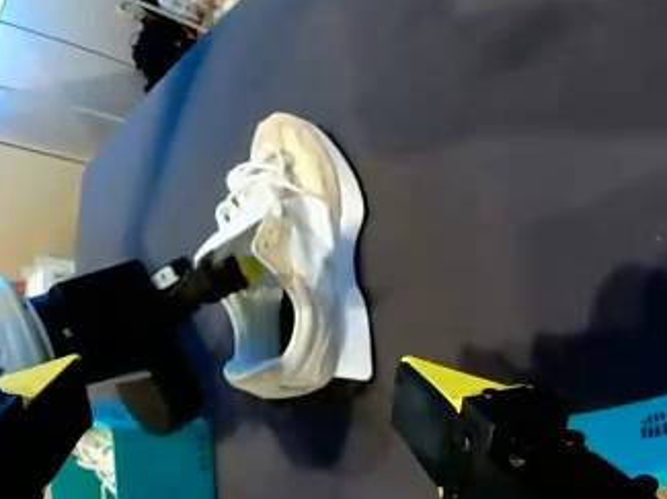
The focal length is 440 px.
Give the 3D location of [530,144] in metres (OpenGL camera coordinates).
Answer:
(0.158, 0.076, -0.310)

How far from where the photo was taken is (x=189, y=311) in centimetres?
27.3

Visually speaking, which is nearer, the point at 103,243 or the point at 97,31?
the point at 103,243

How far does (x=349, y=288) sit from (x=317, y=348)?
69mm

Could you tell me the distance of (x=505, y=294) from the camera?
313 mm

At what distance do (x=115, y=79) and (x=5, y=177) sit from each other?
3.284 ft

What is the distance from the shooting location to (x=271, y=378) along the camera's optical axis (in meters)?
0.33

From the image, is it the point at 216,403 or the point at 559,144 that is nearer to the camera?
the point at 559,144

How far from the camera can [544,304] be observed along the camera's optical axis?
0.955 ft

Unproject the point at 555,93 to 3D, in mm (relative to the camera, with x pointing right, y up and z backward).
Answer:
(181, 114, -296)

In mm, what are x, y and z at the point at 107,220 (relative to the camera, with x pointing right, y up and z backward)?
(-505, 58, -883)

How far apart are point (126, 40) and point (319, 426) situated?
2879 mm

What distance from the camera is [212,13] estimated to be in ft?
7.17

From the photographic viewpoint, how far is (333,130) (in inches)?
17.81

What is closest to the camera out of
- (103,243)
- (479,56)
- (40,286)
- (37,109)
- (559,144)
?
(559,144)

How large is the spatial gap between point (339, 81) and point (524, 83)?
0.697 feet

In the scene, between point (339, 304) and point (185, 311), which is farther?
point (339, 304)

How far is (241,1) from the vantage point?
0.62m

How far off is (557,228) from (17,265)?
2362 millimetres

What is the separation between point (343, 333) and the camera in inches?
14.55

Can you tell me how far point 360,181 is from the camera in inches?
16.56

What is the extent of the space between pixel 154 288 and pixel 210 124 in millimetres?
435

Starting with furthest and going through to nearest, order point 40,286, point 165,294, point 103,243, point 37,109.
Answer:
point 37,109, point 40,286, point 103,243, point 165,294
